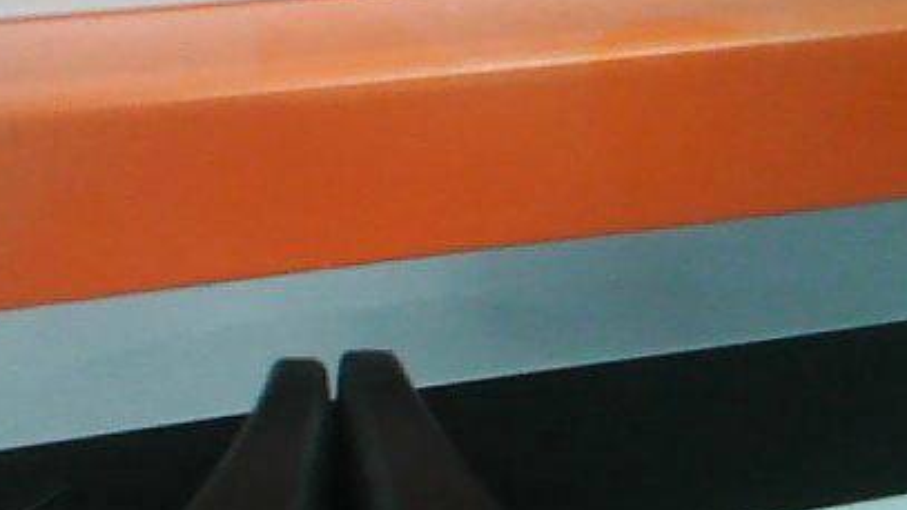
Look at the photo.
Operator: depth of the orange bar located at (359,150)
[A] 38.1cm
[B] 12.0cm
[C] 21.3cm
Robot: B
Operator: How far left or right of the fingertips is the orange bar located at (359,150)? I need it in centimetres.
Robot: Right: 0.3cm.
